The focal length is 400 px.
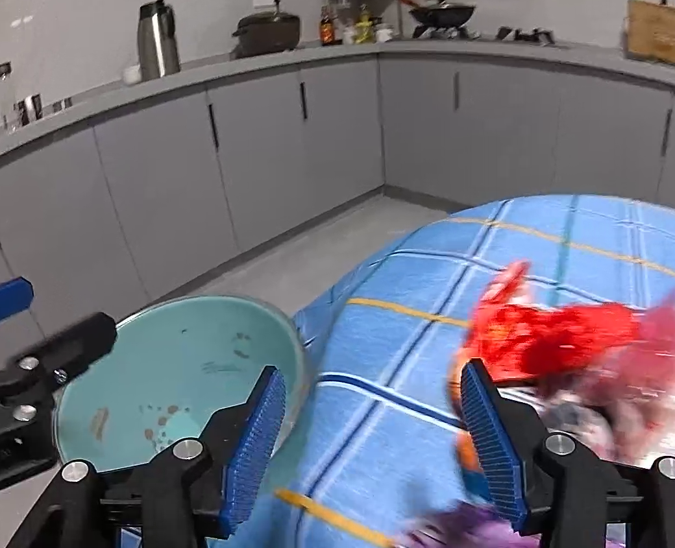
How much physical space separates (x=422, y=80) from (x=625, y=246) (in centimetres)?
142.0

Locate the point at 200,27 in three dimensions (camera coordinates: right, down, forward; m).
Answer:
(-0.659, -1.139, 1.538)

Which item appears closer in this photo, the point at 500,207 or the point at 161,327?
the point at 161,327

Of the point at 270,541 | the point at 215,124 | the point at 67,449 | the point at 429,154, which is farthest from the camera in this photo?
the point at 429,154

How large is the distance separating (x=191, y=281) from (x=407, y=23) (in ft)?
5.995

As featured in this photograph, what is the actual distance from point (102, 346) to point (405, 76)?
1.719 meters

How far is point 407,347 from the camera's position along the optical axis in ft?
0.841

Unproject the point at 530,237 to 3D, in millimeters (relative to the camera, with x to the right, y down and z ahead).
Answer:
(188, -36, 359)

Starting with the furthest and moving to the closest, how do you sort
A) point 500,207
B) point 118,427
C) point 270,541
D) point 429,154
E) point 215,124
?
point 429,154 > point 215,124 > point 500,207 > point 118,427 > point 270,541

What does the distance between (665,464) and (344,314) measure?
257mm

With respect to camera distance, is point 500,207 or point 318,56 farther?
point 318,56

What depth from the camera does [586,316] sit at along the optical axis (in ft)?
0.614

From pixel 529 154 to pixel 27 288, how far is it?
1534mm

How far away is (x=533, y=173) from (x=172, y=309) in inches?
55.49

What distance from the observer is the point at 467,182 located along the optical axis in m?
1.610

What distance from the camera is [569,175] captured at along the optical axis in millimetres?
1254

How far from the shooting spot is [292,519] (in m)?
0.174

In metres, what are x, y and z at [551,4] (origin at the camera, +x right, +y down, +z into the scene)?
(0.974, -1.270, 1.365)

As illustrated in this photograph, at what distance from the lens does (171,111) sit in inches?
43.37

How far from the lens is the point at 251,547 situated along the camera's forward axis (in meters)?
0.193

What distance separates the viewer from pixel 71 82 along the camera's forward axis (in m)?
1.239

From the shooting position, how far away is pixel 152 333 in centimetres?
36.3
